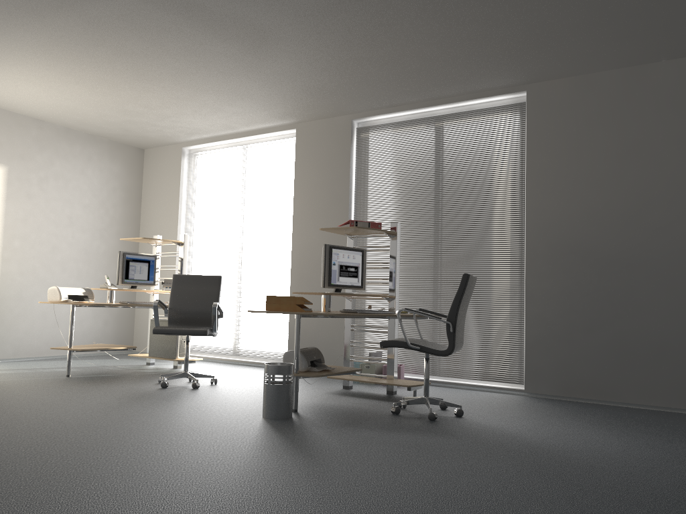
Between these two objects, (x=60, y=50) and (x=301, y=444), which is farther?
(x=60, y=50)

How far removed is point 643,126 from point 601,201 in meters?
0.72

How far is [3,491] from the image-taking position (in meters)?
2.41

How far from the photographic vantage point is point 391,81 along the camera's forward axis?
5835mm

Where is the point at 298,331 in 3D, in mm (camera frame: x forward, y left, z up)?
(4394, 330, -552)

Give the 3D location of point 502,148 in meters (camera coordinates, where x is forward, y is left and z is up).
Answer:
(5.93, -1.60, 1.08)

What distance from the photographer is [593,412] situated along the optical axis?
4731 mm

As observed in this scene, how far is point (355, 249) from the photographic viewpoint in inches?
209

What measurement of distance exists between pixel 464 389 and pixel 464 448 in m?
2.50

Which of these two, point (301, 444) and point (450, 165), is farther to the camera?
point (450, 165)

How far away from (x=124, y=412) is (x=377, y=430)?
177 cm

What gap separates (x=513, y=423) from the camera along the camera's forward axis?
419 centimetres

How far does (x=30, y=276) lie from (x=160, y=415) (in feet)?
13.9

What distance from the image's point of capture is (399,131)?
659cm

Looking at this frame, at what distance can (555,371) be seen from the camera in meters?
5.43

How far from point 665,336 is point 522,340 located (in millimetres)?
1213

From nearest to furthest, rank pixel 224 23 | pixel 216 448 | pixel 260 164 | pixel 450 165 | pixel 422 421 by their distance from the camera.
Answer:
1. pixel 216 448
2. pixel 422 421
3. pixel 224 23
4. pixel 450 165
5. pixel 260 164

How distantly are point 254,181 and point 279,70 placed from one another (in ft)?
7.86

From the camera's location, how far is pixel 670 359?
16.2 feet

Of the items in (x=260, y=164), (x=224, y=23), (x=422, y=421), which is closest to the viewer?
(x=422, y=421)

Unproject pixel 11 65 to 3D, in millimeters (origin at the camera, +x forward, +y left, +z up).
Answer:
(5722, 3197, 1842)

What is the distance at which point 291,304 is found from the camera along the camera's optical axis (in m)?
4.46
